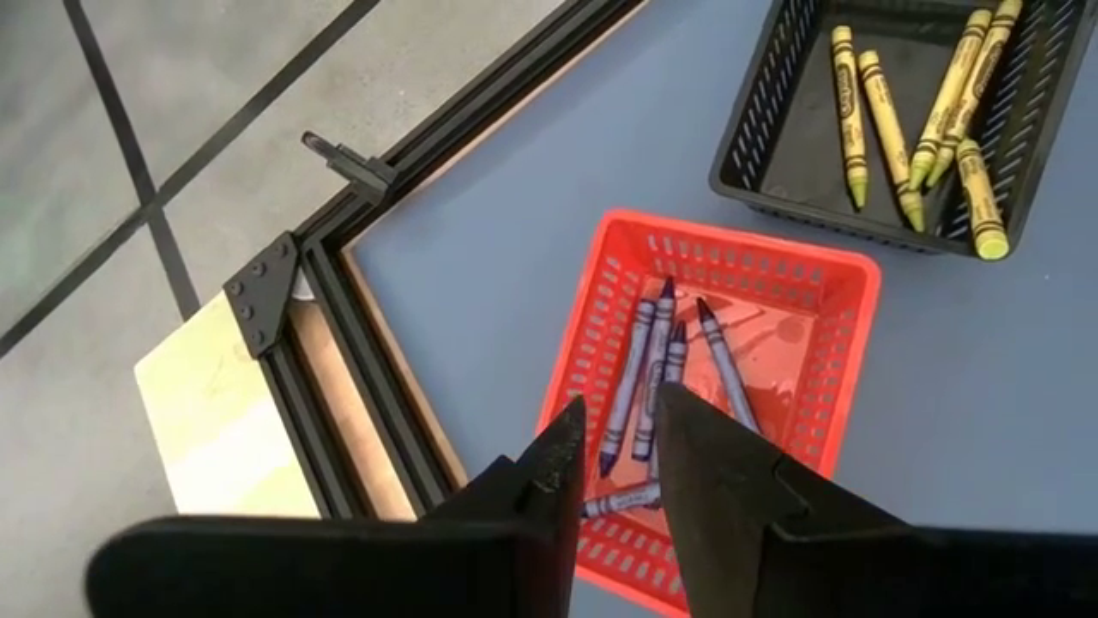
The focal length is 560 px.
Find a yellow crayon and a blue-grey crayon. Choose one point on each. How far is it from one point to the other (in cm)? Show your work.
Yellow crayon: at (882, 109), depth ≈ 25.8 cm
Blue-grey crayon: at (645, 309), depth ≈ 27.7 cm
Difference across the image ≈ 14.4 cm
Depth difference = 27.7 - 25.8 = 1.9 cm
Total distance = √(difference across the image² + depth difference²) = √(14.4² + 1.9²) = 14.5 cm
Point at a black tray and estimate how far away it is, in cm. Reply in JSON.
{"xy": [779, 155], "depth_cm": 27.7}
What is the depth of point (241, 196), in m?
1.406
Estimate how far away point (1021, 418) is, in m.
0.230
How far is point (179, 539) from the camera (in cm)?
3.5
